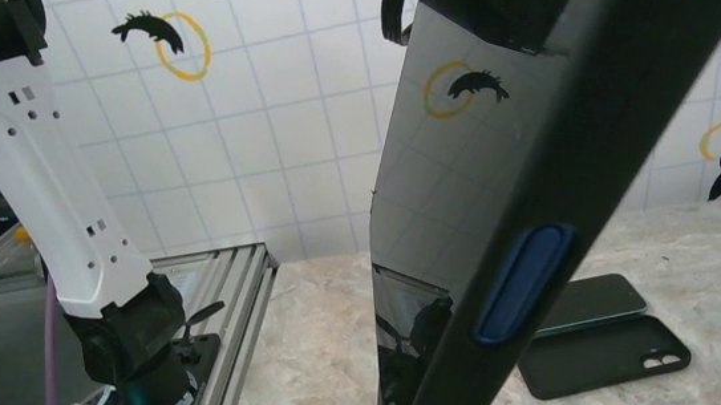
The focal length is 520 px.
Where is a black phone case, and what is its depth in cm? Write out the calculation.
Location: (567, 364)
Edge pixels: (522, 373), (678, 340)
Apparent span = √((678 - 522)² + (373 - 340)²) = 159 px
Real span ≈ 15.0 cm
Depth = focal length · real span / apparent span = 520 · 15.0 / 159 = 49.1 cm
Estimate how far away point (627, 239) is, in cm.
65.1
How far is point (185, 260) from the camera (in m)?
0.792
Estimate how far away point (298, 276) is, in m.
0.701
